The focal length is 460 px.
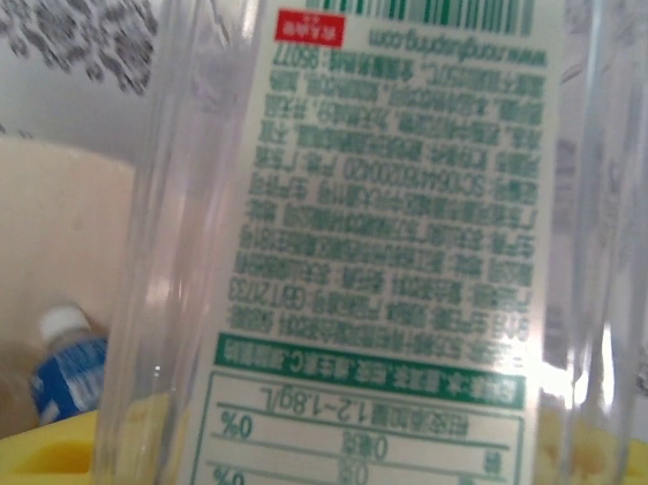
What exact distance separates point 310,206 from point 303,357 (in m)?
0.021

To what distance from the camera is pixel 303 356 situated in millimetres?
61

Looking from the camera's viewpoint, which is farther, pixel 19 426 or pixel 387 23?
pixel 19 426

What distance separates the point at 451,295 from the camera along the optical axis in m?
0.061

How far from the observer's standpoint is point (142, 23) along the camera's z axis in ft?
1.071

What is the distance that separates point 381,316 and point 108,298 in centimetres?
30.9

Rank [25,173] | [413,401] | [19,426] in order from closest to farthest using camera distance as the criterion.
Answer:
1. [413,401]
2. [25,173]
3. [19,426]

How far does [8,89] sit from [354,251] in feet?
1.375

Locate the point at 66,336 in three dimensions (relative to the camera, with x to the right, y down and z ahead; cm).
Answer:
(-18.6, 6.8, 32.1)

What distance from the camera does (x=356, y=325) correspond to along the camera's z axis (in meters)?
0.061

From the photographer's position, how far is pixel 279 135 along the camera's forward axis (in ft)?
0.215

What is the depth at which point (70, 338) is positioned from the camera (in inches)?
12.60

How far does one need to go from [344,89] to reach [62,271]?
314 millimetres

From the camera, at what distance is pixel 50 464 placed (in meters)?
0.068

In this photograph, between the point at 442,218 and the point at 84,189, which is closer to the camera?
the point at 442,218

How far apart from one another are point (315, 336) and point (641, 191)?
0.946 ft

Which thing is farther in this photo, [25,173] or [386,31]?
[25,173]

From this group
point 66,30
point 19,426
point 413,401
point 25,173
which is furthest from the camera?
point 66,30

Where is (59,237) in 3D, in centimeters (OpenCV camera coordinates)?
(-18.0, -0.3, 30.3)

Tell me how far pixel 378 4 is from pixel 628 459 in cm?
7.5

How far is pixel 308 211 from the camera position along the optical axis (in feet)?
0.210

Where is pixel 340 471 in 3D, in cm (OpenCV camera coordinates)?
(0.2, 3.0, 5.8)

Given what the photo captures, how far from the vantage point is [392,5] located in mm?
66
